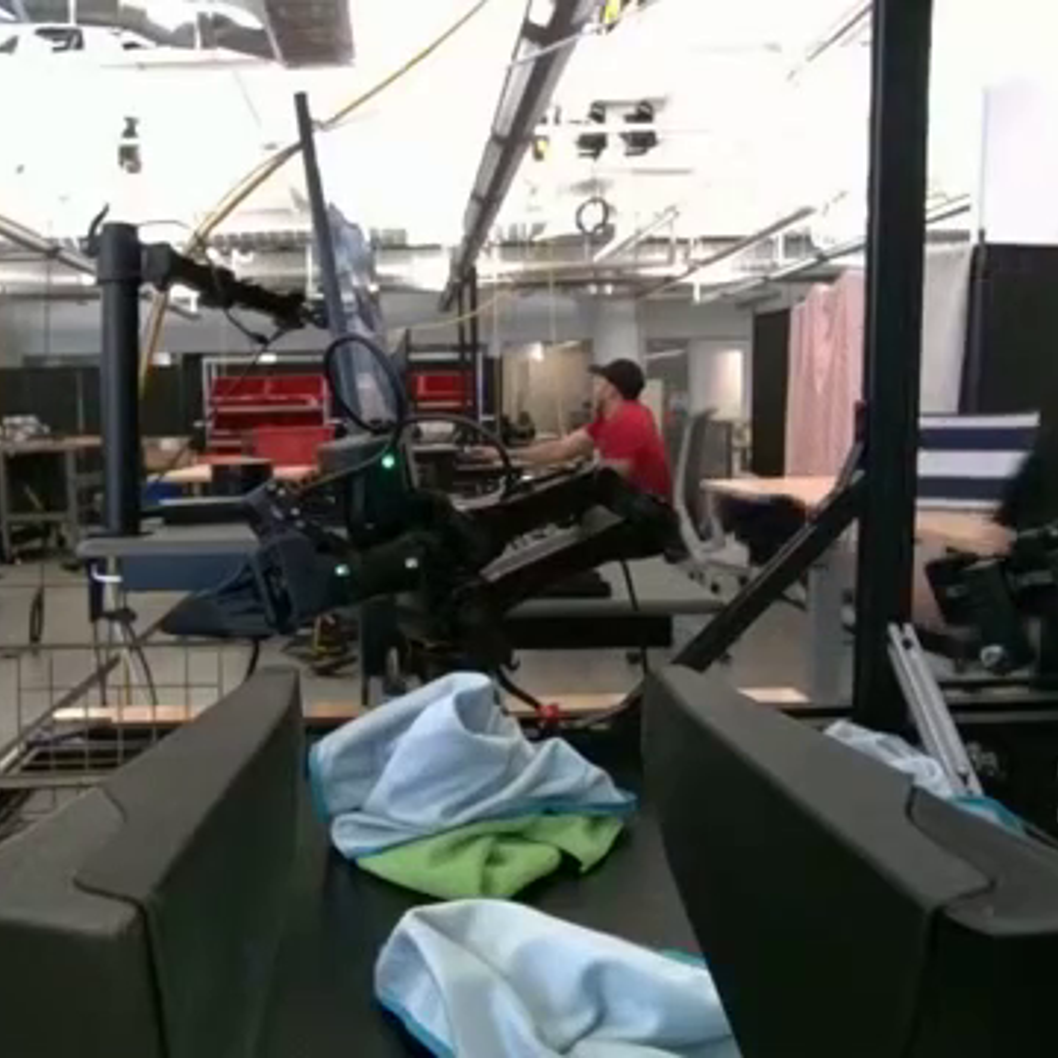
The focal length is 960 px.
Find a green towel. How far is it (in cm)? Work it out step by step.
Pixel: (489, 856)
Edges: (378, 874), (612, 845)
Span in pixels = √((612 - 378)² + (874 - 845)²) = 236 px
Physical span ≈ 15.3 cm
Depth = focal length × physical span / span in pixels = 960 × 15.3 / 236 = 62.2 cm
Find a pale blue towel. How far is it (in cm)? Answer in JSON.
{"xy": [430, 765], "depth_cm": 59.9}
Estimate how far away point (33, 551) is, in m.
5.95
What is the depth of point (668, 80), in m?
4.88
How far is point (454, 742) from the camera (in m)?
0.60
